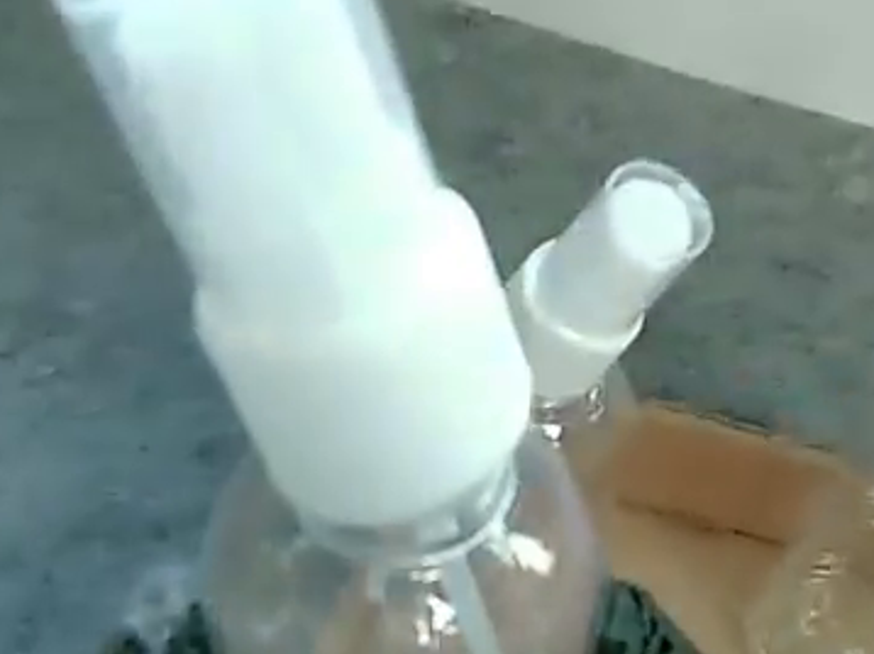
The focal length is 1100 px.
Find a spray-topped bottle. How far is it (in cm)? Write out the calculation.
Position in the image: (584, 294)
Edge pixels: (514, 275), (639, 331)
Apparent size = √((639 − 514)² + (331 − 275)²) = 137 px
True size ≈ 2.3 cm
Depth = focal length × true size / apparent size = 1100 × 2.3 / 137 = 18.5 cm
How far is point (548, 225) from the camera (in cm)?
34.9
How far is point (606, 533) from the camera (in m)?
0.288
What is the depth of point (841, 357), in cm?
32.0
